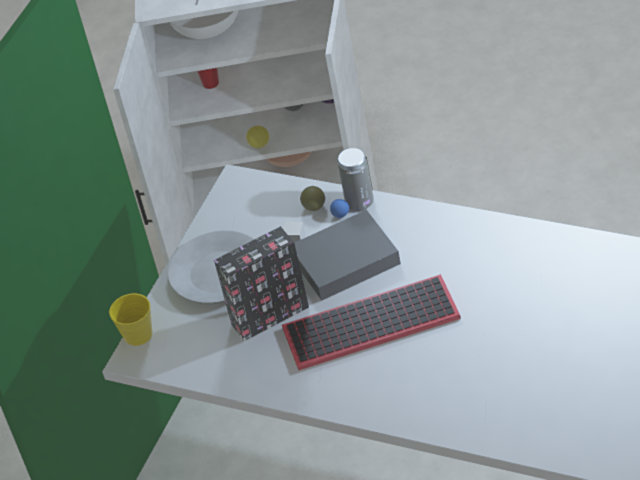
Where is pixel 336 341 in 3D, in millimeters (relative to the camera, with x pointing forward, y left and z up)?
(4103, -34, -212)

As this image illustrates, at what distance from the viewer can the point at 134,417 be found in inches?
197.51

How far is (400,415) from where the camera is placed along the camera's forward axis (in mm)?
3961

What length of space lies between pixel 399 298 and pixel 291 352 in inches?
10.16

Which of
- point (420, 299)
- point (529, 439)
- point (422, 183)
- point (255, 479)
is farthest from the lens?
point (422, 183)

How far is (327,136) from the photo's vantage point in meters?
5.362

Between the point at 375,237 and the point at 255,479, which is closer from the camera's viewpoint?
the point at 375,237

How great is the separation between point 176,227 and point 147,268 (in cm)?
40.6

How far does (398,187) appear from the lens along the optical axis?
570.4 cm

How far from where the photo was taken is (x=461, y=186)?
566.8 cm

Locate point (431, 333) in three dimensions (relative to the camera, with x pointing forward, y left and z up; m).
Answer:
(4.102, -0.232, -0.195)

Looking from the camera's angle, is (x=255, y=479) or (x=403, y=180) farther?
(x=403, y=180)

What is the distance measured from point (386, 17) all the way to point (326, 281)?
221.9cm

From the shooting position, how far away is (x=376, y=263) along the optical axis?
421.8cm

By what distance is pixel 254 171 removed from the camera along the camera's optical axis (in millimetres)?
4531

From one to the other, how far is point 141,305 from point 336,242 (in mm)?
443

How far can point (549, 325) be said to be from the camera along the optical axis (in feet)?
13.349
